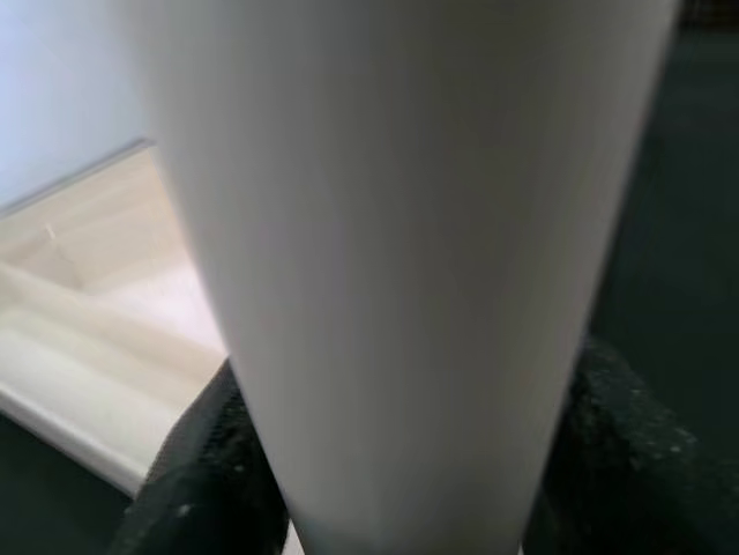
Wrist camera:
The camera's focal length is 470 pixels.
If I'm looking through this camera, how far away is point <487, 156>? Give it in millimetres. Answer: 43
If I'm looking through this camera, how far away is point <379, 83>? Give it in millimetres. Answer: 40
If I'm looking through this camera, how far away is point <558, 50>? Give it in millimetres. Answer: 39
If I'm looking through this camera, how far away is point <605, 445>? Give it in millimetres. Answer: 59
